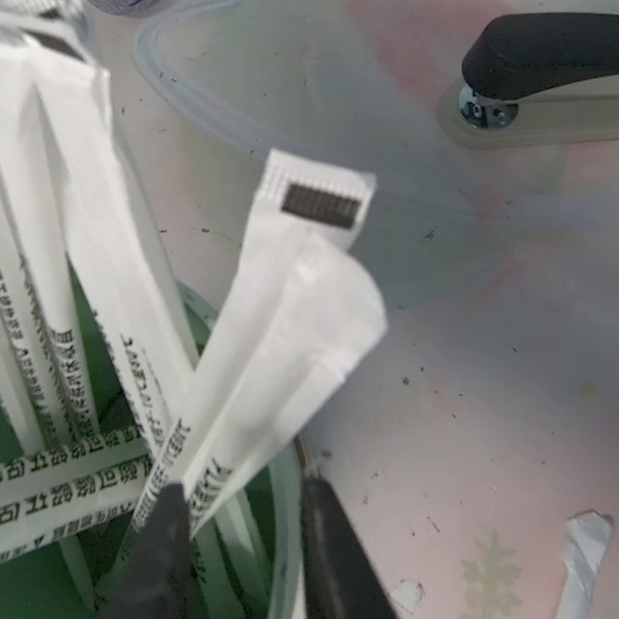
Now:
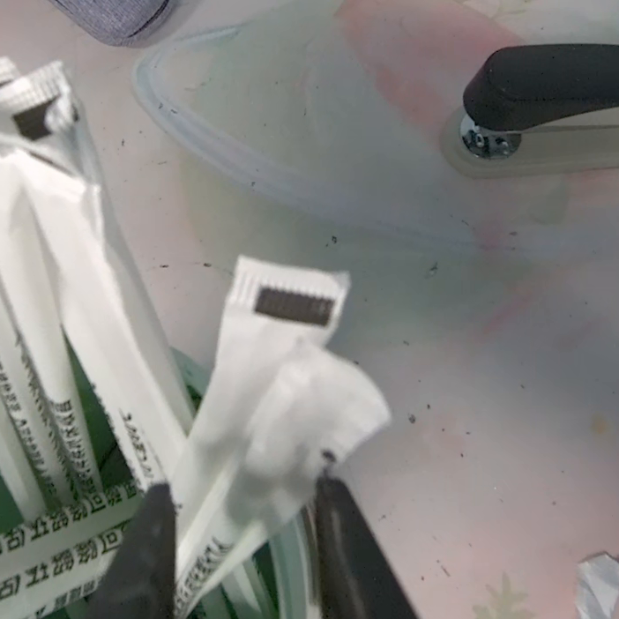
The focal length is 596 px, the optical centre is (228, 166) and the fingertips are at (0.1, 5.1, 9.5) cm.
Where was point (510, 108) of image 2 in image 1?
[509, 74]
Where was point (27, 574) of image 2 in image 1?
[27, 502]
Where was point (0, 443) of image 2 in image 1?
[2, 373]
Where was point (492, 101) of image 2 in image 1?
[491, 67]
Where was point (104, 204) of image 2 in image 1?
[112, 101]
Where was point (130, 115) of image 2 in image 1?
[130, 83]
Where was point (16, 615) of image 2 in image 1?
[15, 542]
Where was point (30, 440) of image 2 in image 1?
[31, 372]
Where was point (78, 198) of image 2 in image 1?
[88, 83]
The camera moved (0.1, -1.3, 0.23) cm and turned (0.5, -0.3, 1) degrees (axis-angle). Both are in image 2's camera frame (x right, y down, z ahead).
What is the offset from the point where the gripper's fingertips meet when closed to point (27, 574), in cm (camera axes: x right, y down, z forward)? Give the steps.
Match in image 1: (27, 502)
Lens distortion: small
Corrected for the turn = (27, 502) rotated by (-0.5, 0.3, -1) degrees = (35, 512)
Parallax in y = 512 - 574 = -62 px
Pixels from centre = 512 - 166 = 346 px
Depth = (focal length × move down - pixels from centre × move ahead) / parallax = (596 × (-1.3) - 346 × 0.23) / (-62) = (-774.8 - 79.58) / (-62) = -854.38 / (-62) = 13.8 cm
Right of the camera ≈ -4.7 cm
Down from the camera ≈ 8.8 cm
From the fingertips = (right, down, depth) - fingertips = (-4.7, 8.8, 13.8) - (0.1, 5.1, 9.5) = (-4.8, 3.7, 4.3) cm
Between the fingers? no
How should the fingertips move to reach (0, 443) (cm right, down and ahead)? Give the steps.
Match in image 1: (2, 373)
Lens distortion: small
Corrected for the turn = (2, 373) rotated by (-0.5, 0.3, -1) degrees = (9, 382)
Parallax in y = 382 - 443 = -61 px
Pixels from centre = 382 - 166 = 216 px
Depth = (focal length × move down - pixels from centre × move ahead) / parallax = (596 × (-1.3) - 216 × 0.23) / (-61) = (-774.8 - 49.68) / (-61) = -824.48 / (-61) = 13.5 cm
Right of the camera ≈ -5.2 cm
Down from the camera ≈ 5.9 cm
From the fingertips = (right, down, depth) - fingertips = (-5.2, 5.9, 13.5) - (0.1, 5.1, 9.5) = (-5.3, 0.8, 4.0) cm
Between the fingers? no
